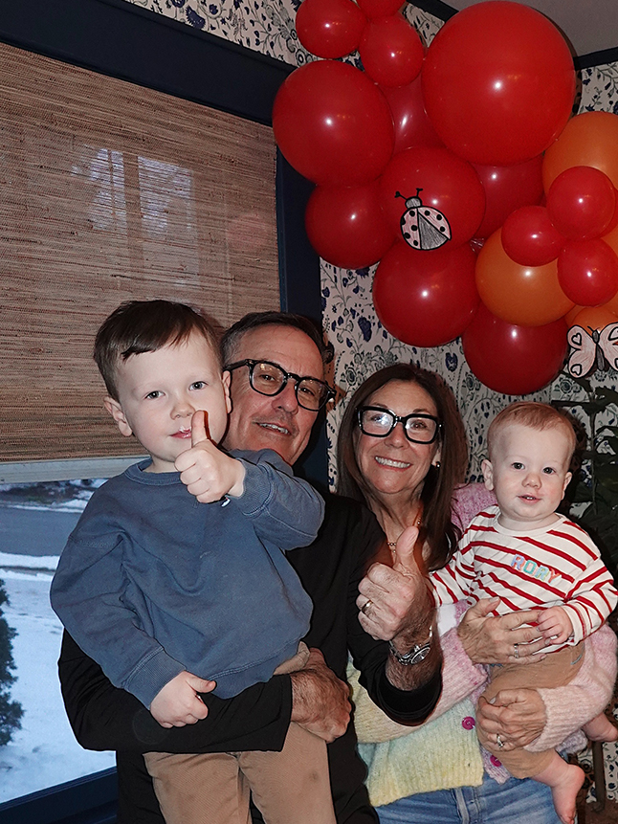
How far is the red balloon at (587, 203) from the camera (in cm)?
217.8
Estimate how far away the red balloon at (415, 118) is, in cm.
227.0
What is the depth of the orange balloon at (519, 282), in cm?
238.7
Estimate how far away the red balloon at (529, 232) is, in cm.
226.0
